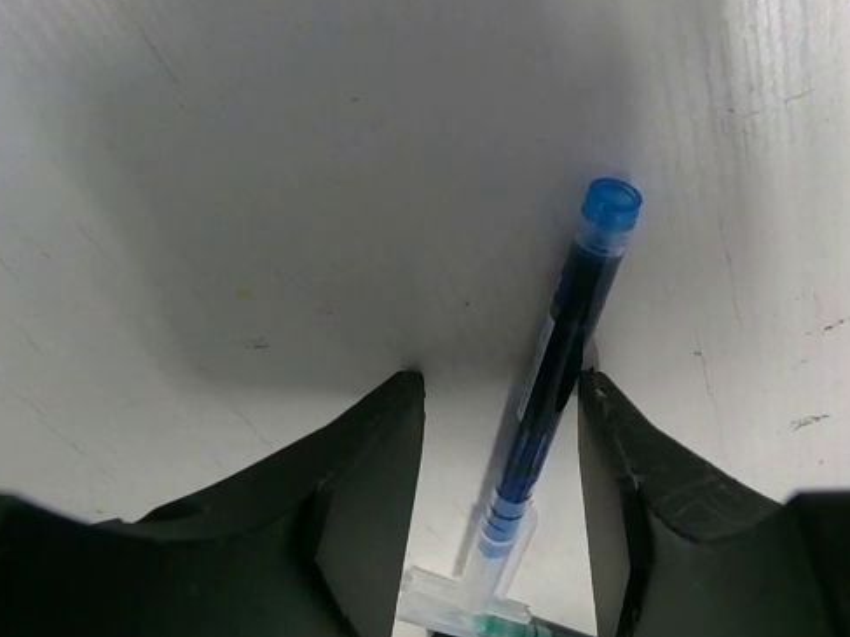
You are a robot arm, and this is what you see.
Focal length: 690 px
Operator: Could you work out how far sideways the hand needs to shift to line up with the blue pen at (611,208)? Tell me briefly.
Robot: Best guess: 2.0 cm to the right.
